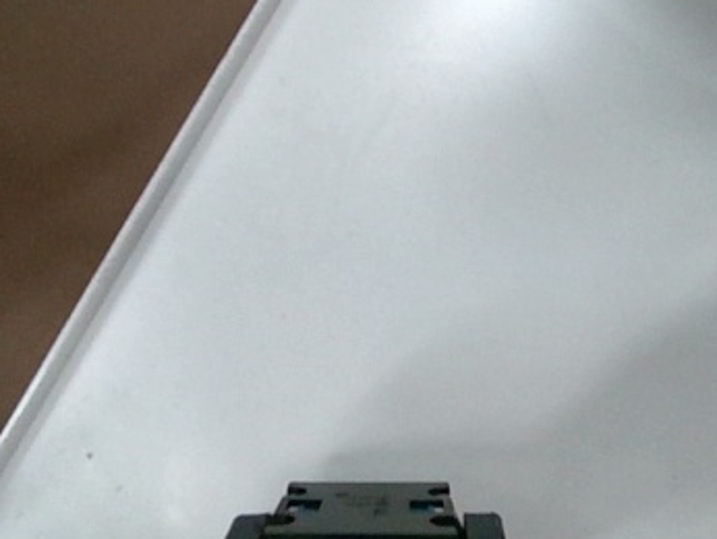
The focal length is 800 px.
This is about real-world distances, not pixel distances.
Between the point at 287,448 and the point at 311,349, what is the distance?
0.03 meters

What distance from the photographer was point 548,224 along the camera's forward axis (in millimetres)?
240

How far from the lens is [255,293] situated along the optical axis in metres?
0.25

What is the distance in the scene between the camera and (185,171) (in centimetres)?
25.4

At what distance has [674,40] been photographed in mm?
238

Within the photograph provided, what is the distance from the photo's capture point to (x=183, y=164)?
0.831 ft

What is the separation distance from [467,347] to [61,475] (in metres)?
0.13

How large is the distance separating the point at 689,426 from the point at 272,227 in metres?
0.14

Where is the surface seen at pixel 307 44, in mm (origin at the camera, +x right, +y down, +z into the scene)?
(-16, -70, 252)

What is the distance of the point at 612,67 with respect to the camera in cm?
24.0

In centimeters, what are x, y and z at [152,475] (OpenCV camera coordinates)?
(-6.3, 6.3, 25.1)

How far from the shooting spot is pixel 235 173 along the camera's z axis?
25.2 cm

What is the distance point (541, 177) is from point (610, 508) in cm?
10.2

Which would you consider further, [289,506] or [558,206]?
[558,206]

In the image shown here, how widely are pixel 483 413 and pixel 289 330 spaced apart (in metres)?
0.06

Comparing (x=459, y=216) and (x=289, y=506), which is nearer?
(x=289, y=506)

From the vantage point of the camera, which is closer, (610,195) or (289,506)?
(289,506)

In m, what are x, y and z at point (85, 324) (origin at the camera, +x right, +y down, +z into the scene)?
(-0.084, 0.017, 0.254)

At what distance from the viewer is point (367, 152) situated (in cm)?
24.7

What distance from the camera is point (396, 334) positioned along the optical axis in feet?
0.80

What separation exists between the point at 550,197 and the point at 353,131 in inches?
2.50
